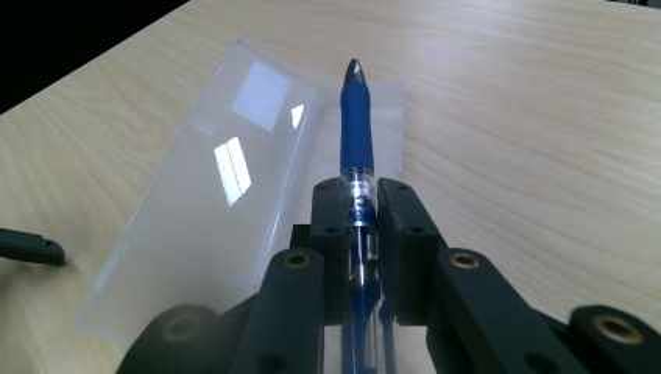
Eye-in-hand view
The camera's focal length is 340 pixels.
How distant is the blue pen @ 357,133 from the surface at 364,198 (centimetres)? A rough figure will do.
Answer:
3cm.
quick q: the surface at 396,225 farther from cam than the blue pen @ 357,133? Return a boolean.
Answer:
False
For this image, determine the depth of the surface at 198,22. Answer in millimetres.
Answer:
430mm.
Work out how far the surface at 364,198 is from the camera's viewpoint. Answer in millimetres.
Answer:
98mm.
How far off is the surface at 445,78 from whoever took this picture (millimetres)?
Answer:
281mm.
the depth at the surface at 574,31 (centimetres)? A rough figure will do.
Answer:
29cm.
